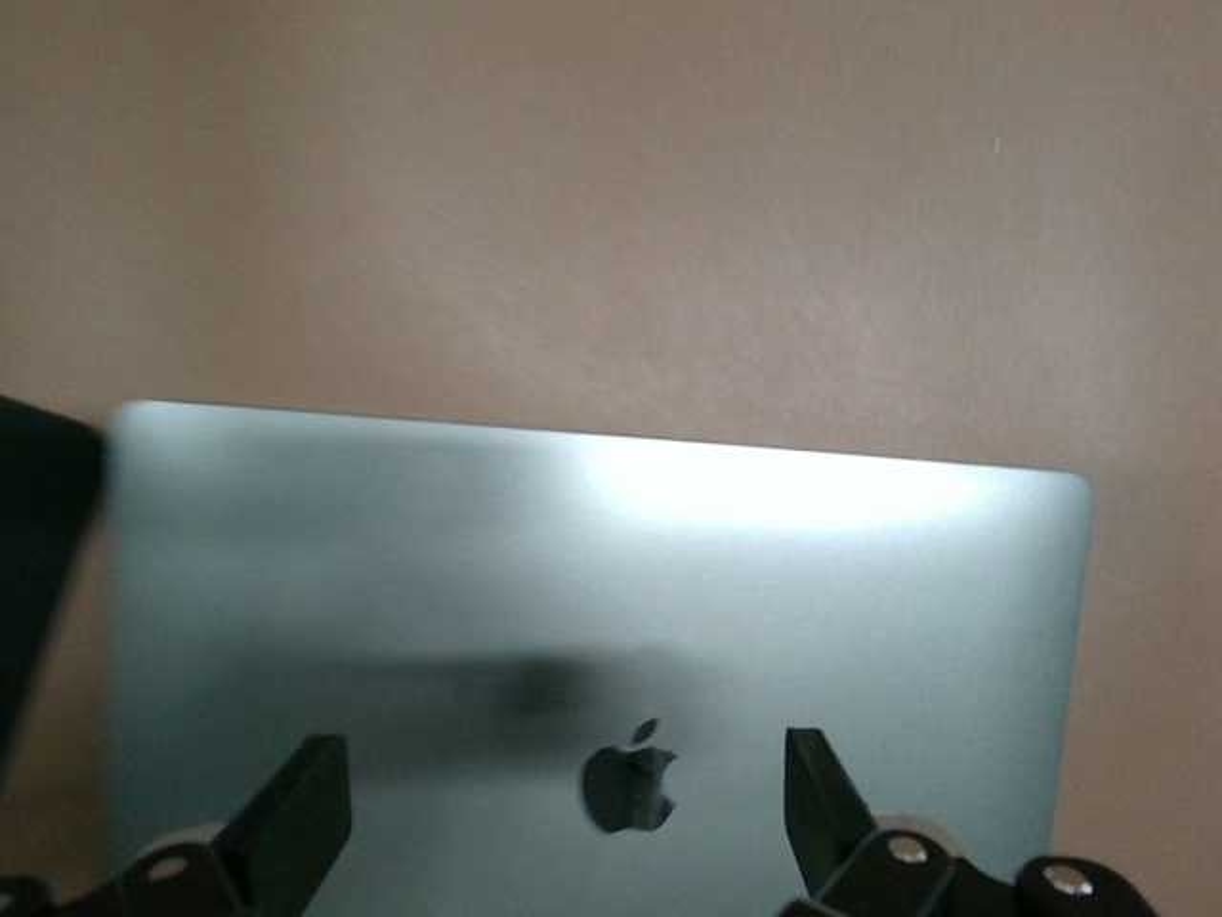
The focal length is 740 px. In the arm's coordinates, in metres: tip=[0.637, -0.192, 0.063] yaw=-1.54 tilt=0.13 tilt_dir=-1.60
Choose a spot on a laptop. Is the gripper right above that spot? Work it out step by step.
Laptop: pixel (510, 610)
Going straight down, the gripper lands at: (557, 648)
Gap right in the image ≈ -0.014 m
Gap up in the image ≈ 0.012 m
Image right, in the arm's axes = (cos(yaw), sin(yaw)) = (cos(-1.54), sin(-1.54)) = (0.031, -1.000)
Image up, in the arm's axes = (-sin(yaw), cos(yaw)) = (1.000, 0.031)
Move = gap right × image right + gap up × image up = -0.014 × (0.031, -1.000) + 0.012 × (1.000, 0.031) = (0.012, 0.014) m
Target = tip + move = (0.637, -0.192) + (0.012, 0.014) = (0.649, -0.178) m
Distance to move = √(0.012² + 0.014²) = 0.018 m
Lined up (within 0.02 m)? 0.018 < 0.02, so yes
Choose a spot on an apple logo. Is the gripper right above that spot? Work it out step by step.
Apple logo: pixel (621, 778)
Going straight down, the gripper lands at: (557, 648)
Gap right in the image ≈ 0.019 m
Gap up in the image ≈ -0.045 m
Image right, in the arm's axes = (cos(yaw), sin(yaw)) = (cos(-1.54), sin(-1.54)) = (0.031, -1.000)
Image up, in the arm's axes = (-sin(yaw), cos(yaw)) = (1.000, 0.031)
Move = gap right × image right + gap up × image up = 0.019 × (0.031, -1.000) + (-0.045) × (1.000, 0.031) = (-0.044, -0.020) m
Target = tip + move = (0.637, -0.192) + (-0.044, -0.020) = (0.593, -0.212) m
Distance to move = √((-0.044)² + (-0.020)²) = 0.048 m
Lined up (within 0.02 m)? 0.048 ≥ 0.02, so no
